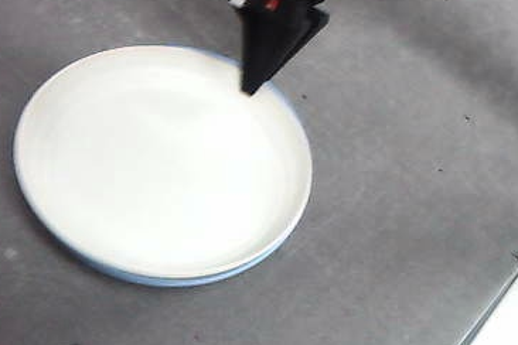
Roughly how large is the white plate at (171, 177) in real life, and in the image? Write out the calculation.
Physical size: about 22.9 cm
Opposite edges: (16, 165), (310, 165)
Apparent size = 310 - 16 = 294 px
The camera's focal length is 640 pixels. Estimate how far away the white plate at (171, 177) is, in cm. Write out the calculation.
Distance from the camera = focal length * physical size / apparent size = 640 * 22.9 / 294 = 49.9 cm
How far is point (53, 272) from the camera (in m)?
0.466
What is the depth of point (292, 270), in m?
0.506
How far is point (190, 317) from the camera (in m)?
0.468
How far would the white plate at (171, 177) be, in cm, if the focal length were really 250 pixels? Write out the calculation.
Distance from the camera = focal length * physical size / apparent size = 250 * 22.9 / 294 = 19.5 cm
